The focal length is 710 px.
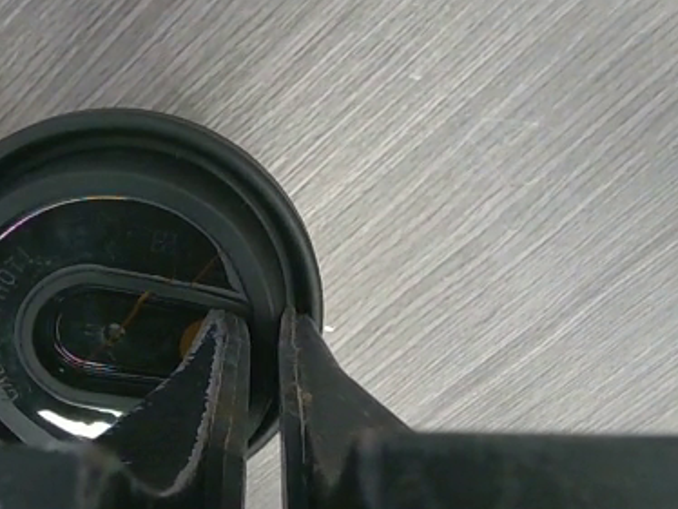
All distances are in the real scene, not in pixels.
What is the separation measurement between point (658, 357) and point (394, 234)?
12.4 centimetres

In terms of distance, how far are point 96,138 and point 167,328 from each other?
4.4 cm

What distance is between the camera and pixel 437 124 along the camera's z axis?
257 millimetres

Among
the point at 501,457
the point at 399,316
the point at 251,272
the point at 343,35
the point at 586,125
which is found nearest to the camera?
the point at 501,457

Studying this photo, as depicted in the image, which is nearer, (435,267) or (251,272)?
(251,272)

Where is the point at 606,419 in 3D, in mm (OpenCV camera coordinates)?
(112, 69, 310)

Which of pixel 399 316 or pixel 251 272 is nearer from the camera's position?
pixel 251 272

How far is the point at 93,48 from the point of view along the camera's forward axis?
9.24 inches

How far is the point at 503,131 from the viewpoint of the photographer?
26.0cm

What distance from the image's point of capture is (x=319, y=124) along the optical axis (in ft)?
0.83

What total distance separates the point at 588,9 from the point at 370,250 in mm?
113

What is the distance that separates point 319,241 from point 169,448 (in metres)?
0.19

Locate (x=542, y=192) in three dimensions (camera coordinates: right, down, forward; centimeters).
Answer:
(7.5, -2.3, 27.0)

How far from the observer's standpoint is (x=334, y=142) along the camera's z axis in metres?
0.26

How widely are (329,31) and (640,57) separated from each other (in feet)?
0.36

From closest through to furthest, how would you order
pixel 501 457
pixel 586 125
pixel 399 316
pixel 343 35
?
pixel 501 457 → pixel 343 35 → pixel 586 125 → pixel 399 316

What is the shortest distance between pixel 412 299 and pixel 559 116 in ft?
0.28

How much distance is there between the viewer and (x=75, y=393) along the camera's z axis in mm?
154

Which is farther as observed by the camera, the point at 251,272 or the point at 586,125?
the point at 586,125

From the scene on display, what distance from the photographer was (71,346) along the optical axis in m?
0.16

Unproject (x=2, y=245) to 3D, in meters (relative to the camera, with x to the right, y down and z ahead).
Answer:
(-0.071, -0.002, 0.144)

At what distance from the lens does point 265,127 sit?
0.25 metres

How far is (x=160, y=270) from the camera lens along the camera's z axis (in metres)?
0.15
